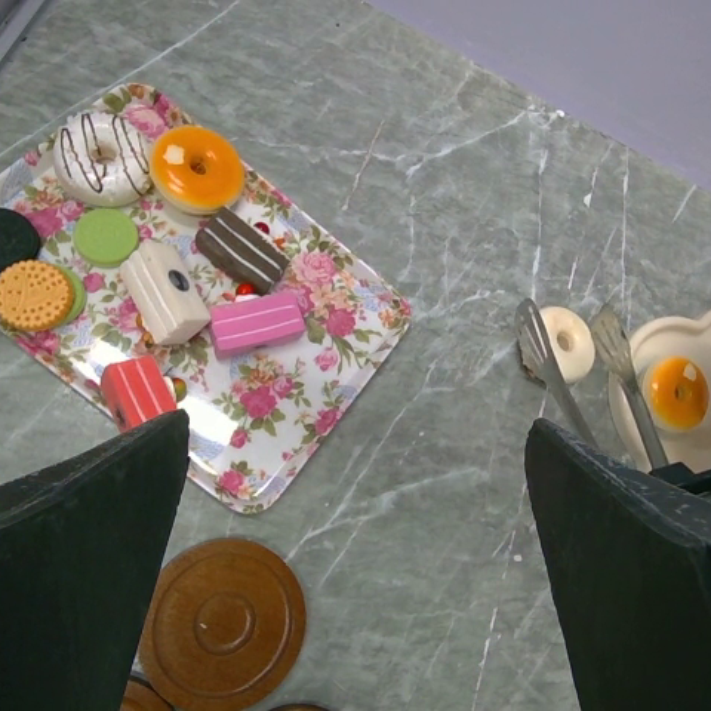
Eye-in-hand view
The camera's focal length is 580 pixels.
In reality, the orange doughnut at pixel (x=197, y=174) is 6.7 cm wide.
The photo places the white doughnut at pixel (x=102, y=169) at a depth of 40.9 cm.
